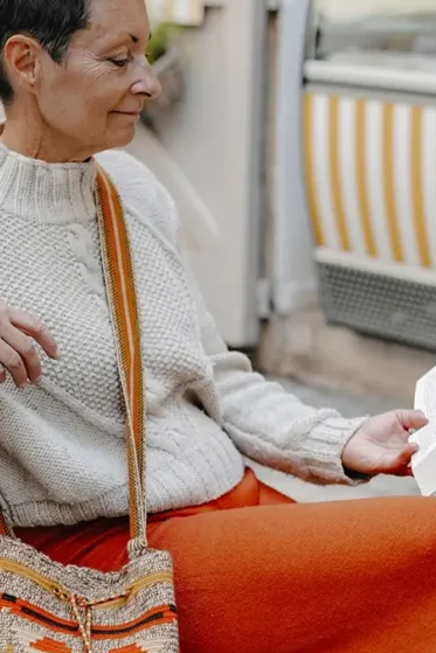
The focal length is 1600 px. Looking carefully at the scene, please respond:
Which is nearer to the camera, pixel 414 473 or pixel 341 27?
pixel 414 473

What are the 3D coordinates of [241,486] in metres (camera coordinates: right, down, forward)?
(0.04, 0.25, 2.53)

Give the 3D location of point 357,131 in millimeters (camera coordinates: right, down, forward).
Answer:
(490, -687, 5714)

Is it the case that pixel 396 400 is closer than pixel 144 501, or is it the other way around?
pixel 144 501

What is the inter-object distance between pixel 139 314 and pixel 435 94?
319cm

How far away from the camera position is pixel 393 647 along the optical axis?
2142mm

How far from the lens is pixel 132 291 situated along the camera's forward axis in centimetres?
243

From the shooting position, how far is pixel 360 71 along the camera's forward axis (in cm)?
562

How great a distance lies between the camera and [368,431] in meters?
2.49

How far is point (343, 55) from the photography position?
5.69 metres

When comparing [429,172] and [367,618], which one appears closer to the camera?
[367,618]

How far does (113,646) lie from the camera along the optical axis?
82.7 inches

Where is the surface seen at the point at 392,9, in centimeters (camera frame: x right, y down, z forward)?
(59, -106, 548)

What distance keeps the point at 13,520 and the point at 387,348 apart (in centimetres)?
385

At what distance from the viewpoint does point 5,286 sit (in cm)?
233

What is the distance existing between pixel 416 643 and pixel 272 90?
167 inches

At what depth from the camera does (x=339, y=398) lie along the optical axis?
241 inches

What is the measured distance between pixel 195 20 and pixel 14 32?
388 centimetres

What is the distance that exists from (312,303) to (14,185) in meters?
4.04

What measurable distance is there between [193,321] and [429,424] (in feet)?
1.40

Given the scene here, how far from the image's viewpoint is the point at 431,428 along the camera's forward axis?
2.34m
